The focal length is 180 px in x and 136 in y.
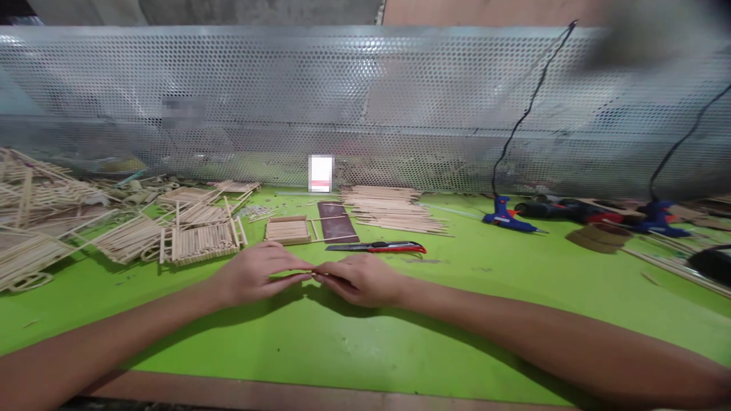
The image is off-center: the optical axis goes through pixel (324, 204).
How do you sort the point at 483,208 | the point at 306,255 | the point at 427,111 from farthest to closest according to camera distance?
the point at 427,111 > the point at 483,208 > the point at 306,255

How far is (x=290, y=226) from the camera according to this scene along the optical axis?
433mm

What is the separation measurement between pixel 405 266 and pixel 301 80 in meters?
1.155

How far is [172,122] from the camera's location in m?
1.092

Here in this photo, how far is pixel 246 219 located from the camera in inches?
18.19

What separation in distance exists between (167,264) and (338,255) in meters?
0.308

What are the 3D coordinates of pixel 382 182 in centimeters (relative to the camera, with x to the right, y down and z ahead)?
(23.4, -12.0, 72.4)

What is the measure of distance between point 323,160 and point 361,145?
1.004 feet

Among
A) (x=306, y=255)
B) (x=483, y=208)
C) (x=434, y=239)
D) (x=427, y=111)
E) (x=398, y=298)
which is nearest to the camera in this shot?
(x=398, y=298)

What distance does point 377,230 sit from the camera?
0.438 m

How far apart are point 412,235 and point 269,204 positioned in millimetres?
402

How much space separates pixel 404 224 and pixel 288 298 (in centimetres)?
34.4

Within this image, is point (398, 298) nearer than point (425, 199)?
Yes

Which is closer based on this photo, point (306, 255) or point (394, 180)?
point (306, 255)

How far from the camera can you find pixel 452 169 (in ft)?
2.234

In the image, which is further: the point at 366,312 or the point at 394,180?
the point at 394,180

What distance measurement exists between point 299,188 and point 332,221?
0.866 feet

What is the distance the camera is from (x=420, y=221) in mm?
472

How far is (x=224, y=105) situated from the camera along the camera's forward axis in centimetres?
100.8

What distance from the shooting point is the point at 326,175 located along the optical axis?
585 millimetres

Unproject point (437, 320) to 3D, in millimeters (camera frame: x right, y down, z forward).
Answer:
(143, 194, 228)

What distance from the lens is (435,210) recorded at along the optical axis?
0.540 metres

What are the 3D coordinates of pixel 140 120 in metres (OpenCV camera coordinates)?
(-1.132, -0.692, 1.107)
